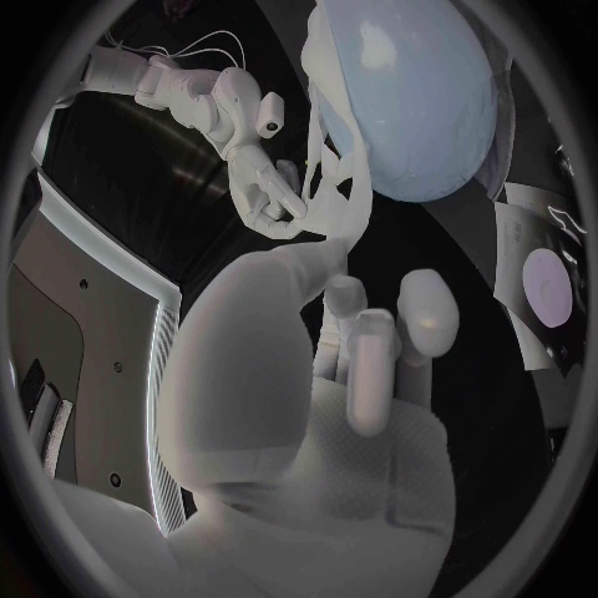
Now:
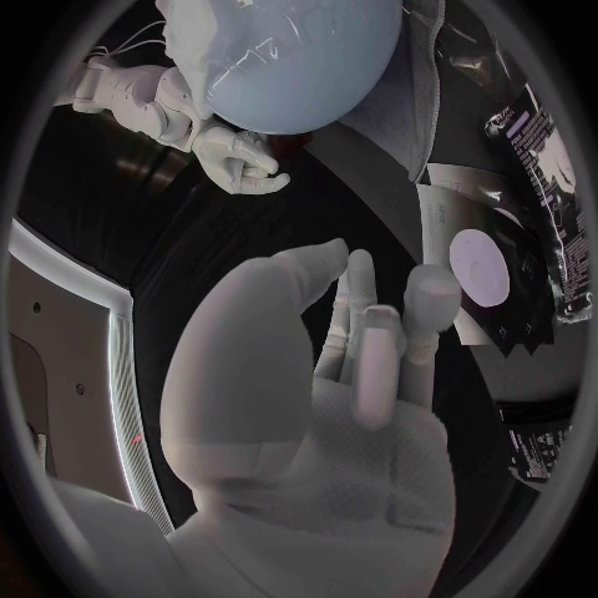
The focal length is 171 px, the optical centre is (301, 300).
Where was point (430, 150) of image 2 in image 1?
[507, 169]
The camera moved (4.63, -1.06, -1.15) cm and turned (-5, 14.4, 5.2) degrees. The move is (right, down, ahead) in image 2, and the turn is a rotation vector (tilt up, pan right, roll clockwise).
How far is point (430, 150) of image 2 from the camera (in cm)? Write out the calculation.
Same point in image 1: (507, 169)
Lens distortion: too large to triangulate
Depth ≈ 12.8 cm
